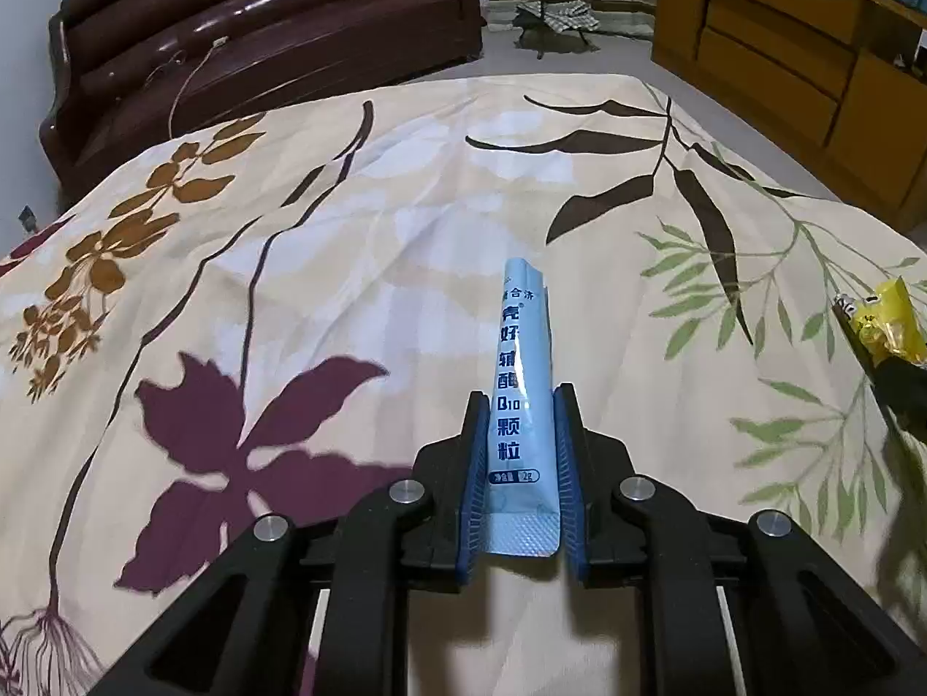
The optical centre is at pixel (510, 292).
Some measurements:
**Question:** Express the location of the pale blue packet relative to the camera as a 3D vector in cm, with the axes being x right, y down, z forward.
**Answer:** (0.1, 5.2, 9.4)

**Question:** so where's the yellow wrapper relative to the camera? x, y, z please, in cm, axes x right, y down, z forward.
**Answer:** (14.2, 1.2, 13.2)

